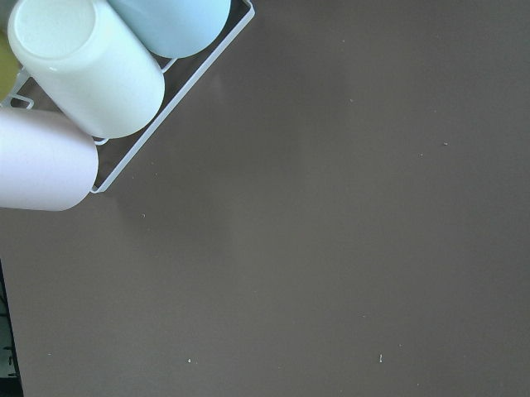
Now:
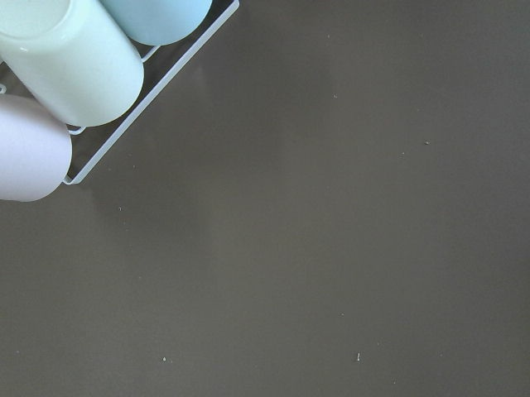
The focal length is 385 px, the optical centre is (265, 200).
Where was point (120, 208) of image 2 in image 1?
[144, 215]
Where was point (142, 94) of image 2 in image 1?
[163, 104]
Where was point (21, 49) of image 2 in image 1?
[49, 69]
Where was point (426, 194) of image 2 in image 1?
[446, 195]
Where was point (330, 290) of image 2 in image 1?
[350, 292]
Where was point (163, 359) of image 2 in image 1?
[188, 360]
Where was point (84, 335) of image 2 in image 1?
[112, 337]
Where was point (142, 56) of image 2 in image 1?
[162, 67]
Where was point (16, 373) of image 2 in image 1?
[49, 374]
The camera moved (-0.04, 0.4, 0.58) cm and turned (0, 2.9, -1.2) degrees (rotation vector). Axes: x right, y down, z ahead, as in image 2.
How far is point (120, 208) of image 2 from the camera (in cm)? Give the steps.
Same point in image 1: (144, 215)
Lens distortion: small
Without the rotation = (144, 215) rotated by (0, -2.9, 1.2) degrees = (122, 212)
Disparity in y = 212 - 208 = 4 px, too small to triangulate
Depth ≈ 36.5 cm
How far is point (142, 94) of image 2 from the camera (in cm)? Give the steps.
Same point in image 1: (163, 104)
Lens distortion: small
Without the rotation = (163, 104) rotated by (0, -2.9, 1.2) degrees = (144, 100)
Disparity in y = 100 - 94 = 6 px, too small to triangulate
Depth ≈ 34.5 cm
